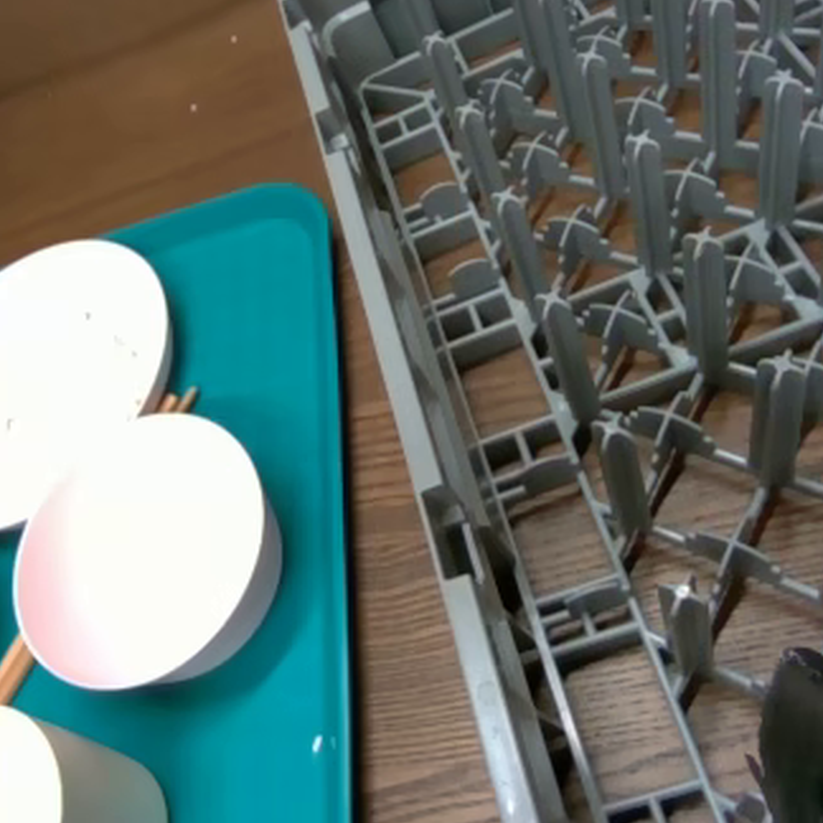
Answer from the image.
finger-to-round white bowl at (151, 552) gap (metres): 0.305
